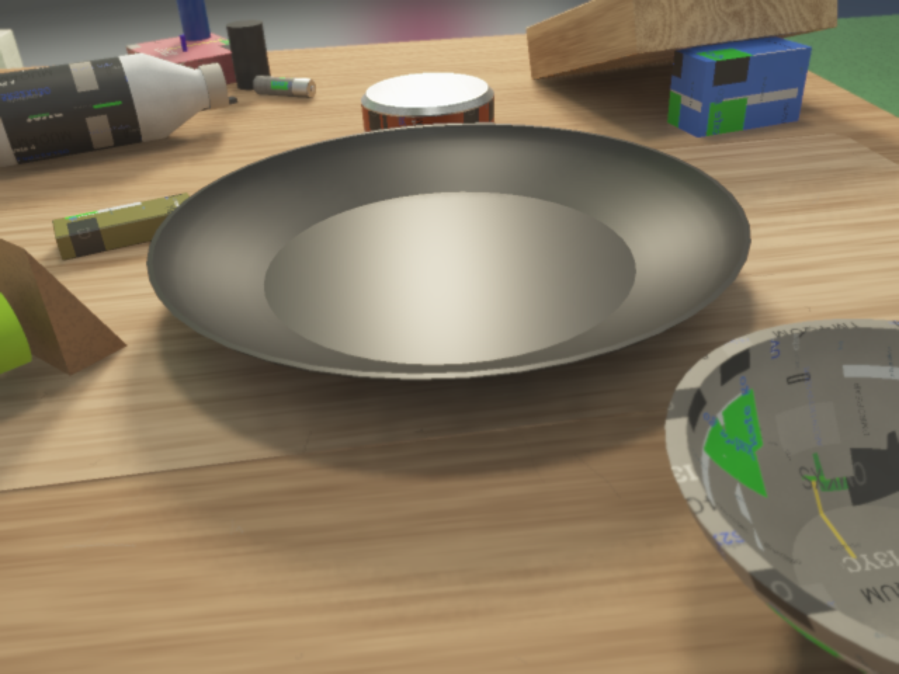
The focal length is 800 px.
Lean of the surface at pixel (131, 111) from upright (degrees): 1
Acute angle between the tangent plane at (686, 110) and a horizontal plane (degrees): 90
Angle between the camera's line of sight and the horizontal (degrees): 32
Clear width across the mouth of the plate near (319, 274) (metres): 0.249
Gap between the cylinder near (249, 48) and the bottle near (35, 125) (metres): 0.081
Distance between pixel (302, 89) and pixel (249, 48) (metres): 0.064
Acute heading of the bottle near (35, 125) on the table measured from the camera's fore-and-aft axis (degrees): 65
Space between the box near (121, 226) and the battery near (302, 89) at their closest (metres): 0.222
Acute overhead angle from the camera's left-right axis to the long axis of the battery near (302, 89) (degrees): 22
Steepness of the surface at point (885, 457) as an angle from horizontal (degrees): 46
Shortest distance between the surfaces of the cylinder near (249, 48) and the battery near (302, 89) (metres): 0.010
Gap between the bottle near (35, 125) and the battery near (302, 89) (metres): 0.062
